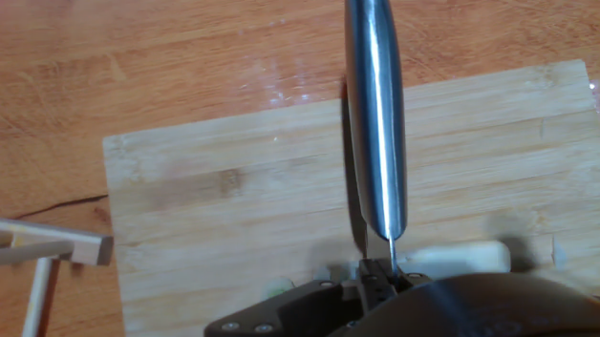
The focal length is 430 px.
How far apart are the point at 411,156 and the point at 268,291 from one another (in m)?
0.13

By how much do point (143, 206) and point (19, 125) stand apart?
0.12m

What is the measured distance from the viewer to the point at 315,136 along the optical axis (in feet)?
0.97

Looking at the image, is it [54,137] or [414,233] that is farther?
[54,137]

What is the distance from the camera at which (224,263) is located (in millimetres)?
288

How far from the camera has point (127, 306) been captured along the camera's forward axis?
0.941 ft

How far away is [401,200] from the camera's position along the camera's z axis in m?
0.18

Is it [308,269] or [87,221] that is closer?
[308,269]

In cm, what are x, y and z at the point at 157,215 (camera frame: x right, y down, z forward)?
(-9.6, 3.2, 29.2)

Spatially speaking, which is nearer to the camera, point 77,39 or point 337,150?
point 337,150

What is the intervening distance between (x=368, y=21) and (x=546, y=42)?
0.682 ft

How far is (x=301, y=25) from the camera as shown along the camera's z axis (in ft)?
1.05

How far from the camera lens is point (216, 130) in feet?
0.97

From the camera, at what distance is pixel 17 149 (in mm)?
319

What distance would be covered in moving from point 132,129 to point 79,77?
5.6cm

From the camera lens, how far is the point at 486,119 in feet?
0.96

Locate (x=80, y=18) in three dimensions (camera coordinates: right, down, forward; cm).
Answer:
(-16.4, -11.2, 32.7)

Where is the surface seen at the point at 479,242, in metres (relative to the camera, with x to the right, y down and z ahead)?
(0.118, 0.048, 0.284)

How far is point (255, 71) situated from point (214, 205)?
10.4 centimetres

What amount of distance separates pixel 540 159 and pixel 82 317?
333 mm

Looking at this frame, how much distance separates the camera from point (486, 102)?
11.57 inches
